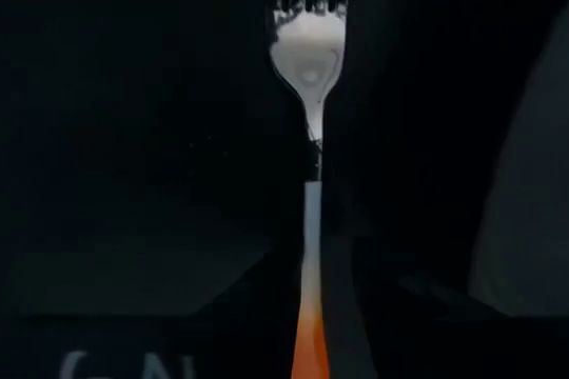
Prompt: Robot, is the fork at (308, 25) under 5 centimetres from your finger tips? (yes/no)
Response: No

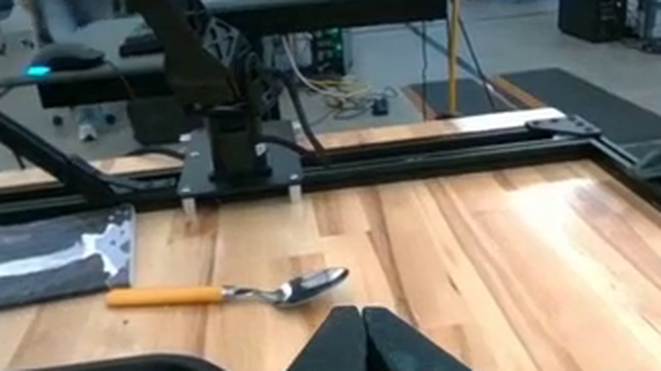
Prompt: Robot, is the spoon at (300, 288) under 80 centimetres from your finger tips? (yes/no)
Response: Yes

